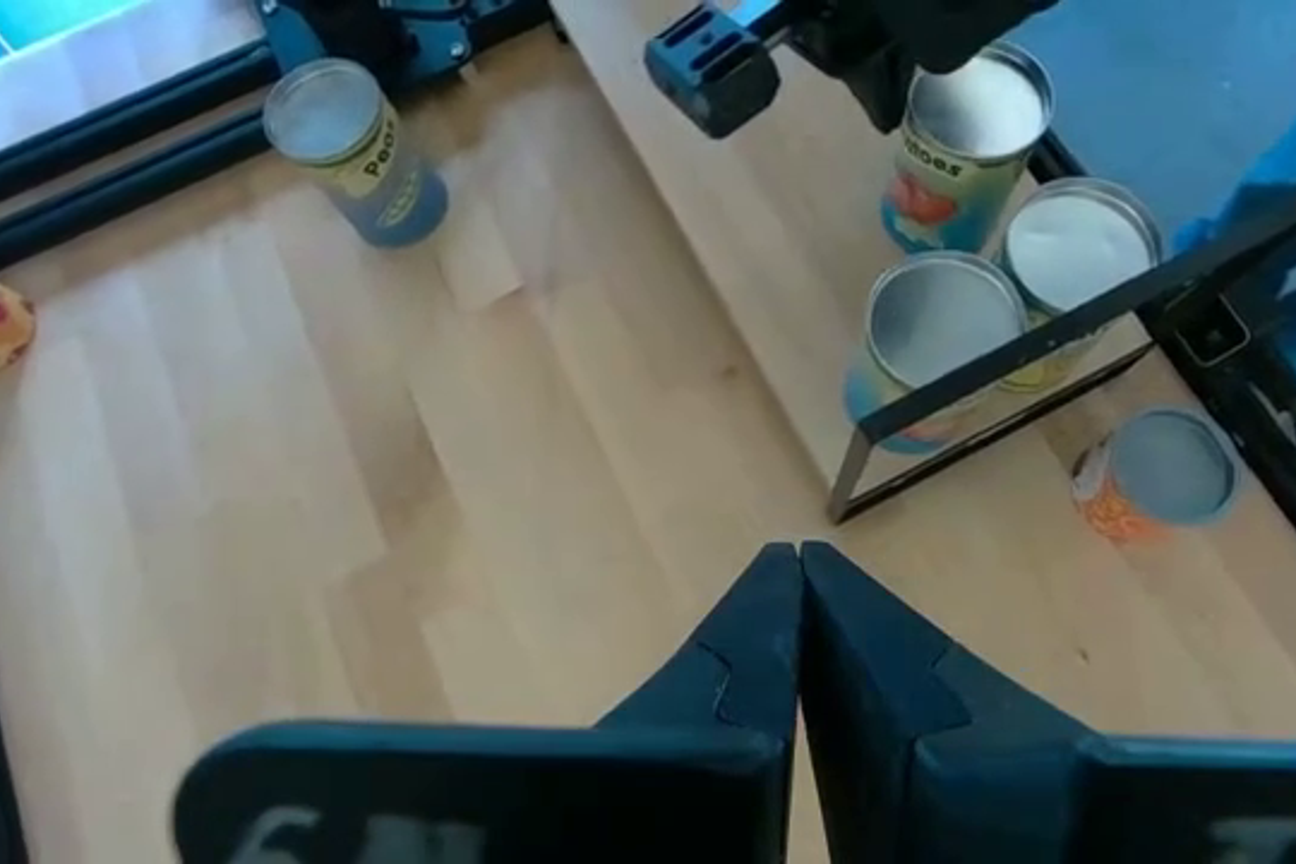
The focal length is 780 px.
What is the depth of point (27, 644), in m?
0.46
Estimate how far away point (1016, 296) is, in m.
0.34
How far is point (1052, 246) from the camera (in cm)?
34.2
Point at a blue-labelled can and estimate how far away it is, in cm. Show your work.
Position in the image: (332, 118)
Edges: (322, 189), (397, 115)
Span in pixels = √((397 - 322)² + (189 - 115)²) = 105 px
Real span ≈ 6.2 cm
Depth = focal length · real span / span in pixels = 780 · 6.2 / 105 = 46.1 cm
